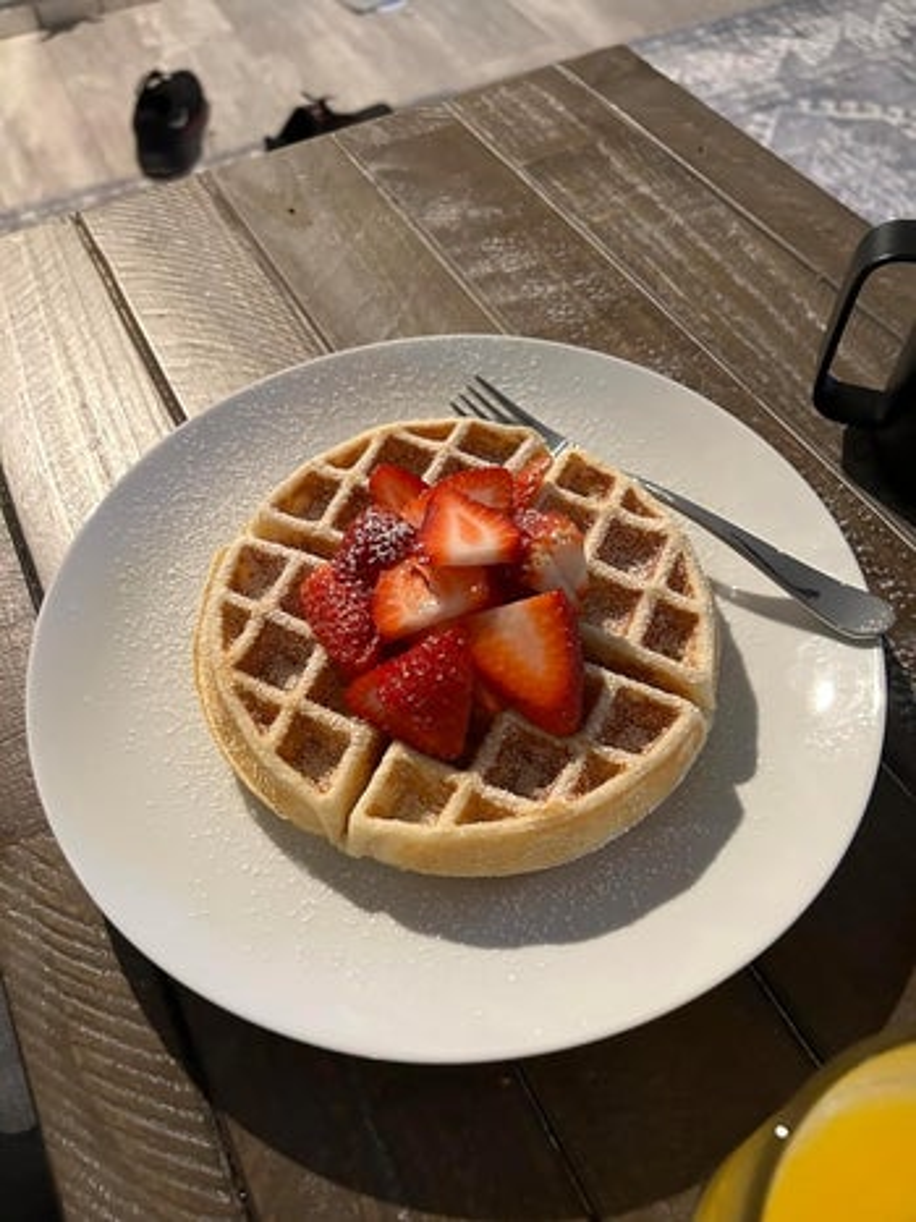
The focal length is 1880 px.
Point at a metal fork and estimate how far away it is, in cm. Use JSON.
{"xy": [757, 553], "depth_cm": 63.6}
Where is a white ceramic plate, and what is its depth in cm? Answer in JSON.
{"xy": [391, 919], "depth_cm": 55.7}
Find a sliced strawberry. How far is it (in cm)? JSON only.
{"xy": [532, 658], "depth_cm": 58.2}
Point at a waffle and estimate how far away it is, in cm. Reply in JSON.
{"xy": [503, 754], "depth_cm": 59.0}
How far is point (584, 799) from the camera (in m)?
0.565
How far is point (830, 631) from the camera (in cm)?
61.7
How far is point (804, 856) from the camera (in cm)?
56.1
